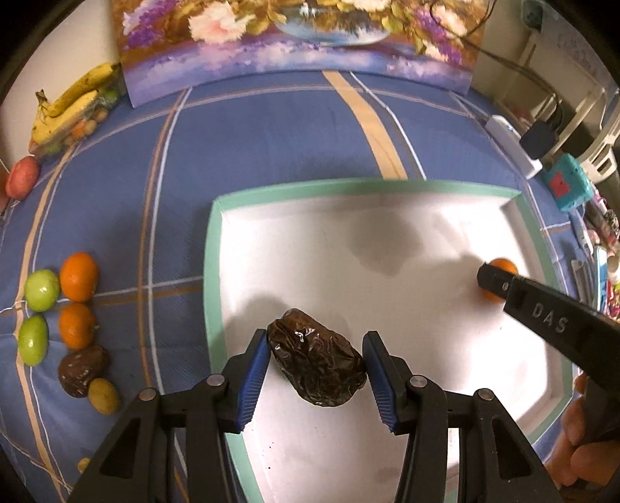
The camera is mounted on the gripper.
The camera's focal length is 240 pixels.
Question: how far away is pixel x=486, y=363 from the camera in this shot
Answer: Approx. 0.137 m.

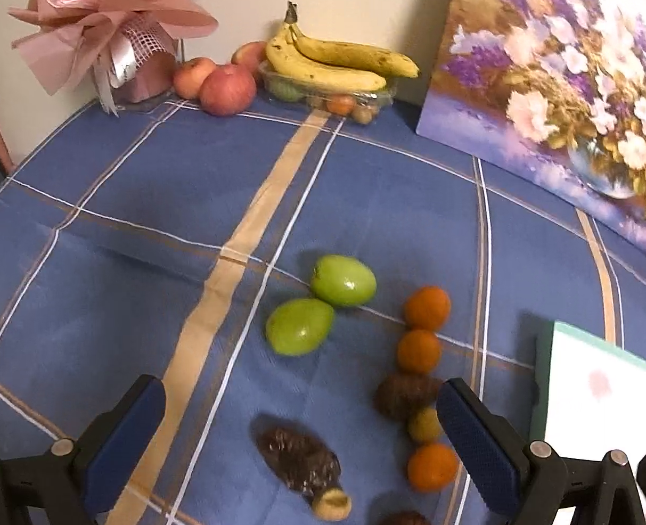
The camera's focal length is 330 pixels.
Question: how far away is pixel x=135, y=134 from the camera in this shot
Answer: Approx. 0.362 m.

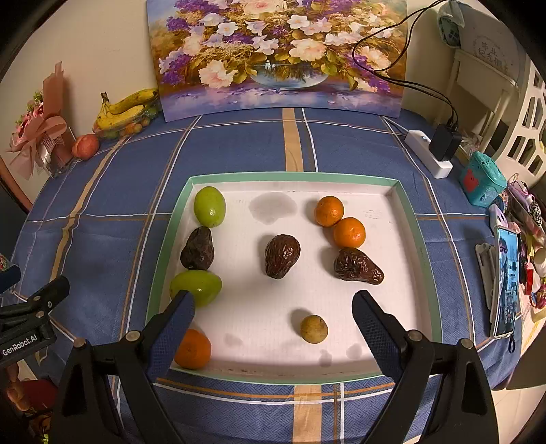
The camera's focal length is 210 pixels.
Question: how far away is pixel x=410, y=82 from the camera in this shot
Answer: Approx. 0.319 m.

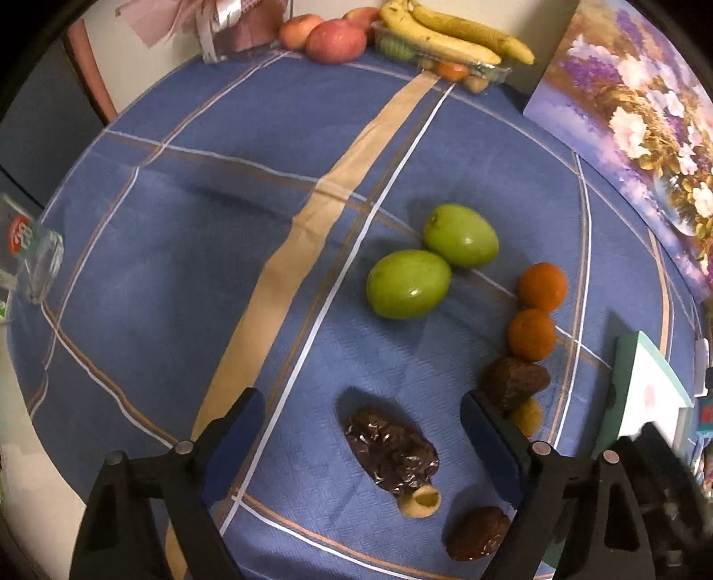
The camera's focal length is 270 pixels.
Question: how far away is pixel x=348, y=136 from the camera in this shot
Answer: Approx. 0.195 m.

